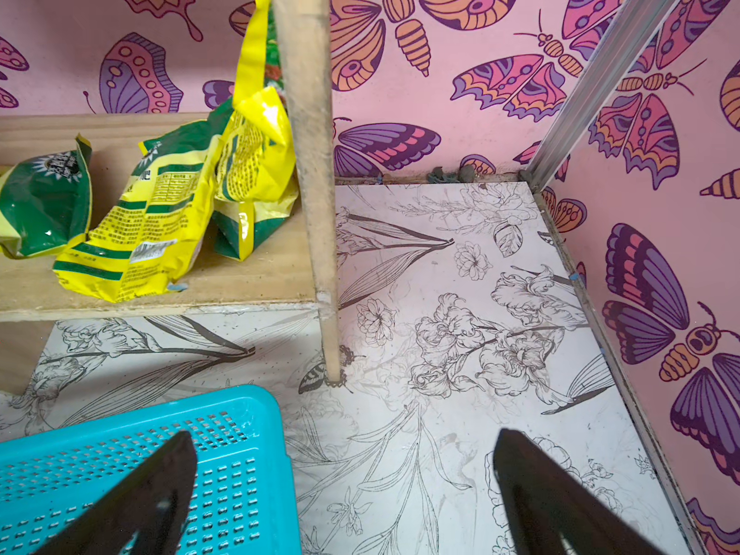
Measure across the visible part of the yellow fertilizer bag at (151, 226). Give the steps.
Physical size: about 13.1 cm
Edge pixels: (99, 298), (226, 126)
Size in the image = sqrt((226 - 99)^2 + (298 - 126)^2) = 214 px
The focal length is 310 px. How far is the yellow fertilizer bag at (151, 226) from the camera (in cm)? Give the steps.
Depth = focal length * physical size / size in the image = 310 * 13.1 / 214 = 19.0 cm
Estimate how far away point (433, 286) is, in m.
0.459
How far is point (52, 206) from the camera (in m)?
0.209
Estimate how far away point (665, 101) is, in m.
0.374
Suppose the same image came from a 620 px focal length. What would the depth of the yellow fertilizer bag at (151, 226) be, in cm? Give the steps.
Depth = focal length * physical size / size in the image = 620 * 13.1 / 214 = 38.0 cm
